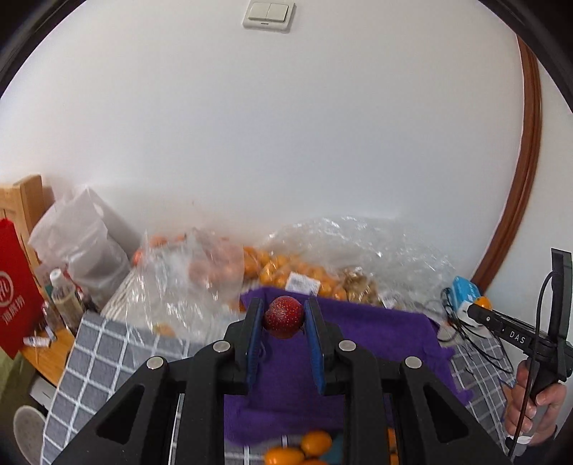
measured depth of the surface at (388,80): 30.0cm
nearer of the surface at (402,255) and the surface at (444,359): the surface at (444,359)
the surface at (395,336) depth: 34.1cm
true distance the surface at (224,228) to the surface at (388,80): 46.4cm
